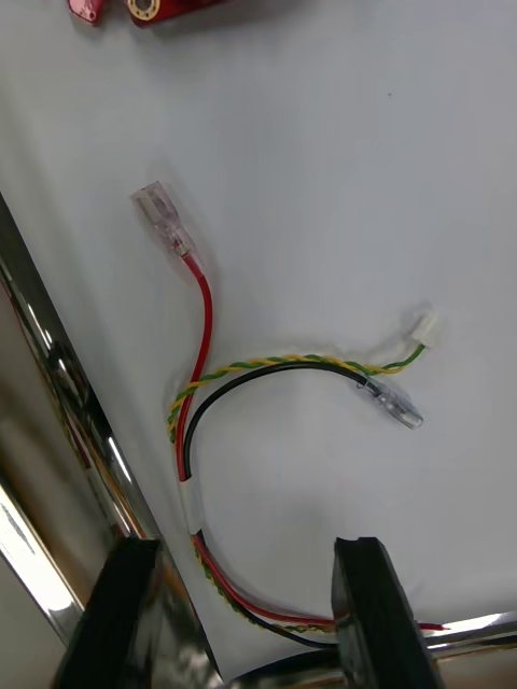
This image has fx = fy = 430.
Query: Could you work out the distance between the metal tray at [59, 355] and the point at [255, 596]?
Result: 11.4 centimeters
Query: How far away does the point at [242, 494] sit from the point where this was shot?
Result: 13.4 centimeters
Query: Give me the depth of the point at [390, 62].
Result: 8.6 centimeters
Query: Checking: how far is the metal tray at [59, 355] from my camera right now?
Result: 10.8 centimeters
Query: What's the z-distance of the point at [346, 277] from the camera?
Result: 10.5 centimeters
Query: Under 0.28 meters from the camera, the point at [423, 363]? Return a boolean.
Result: true
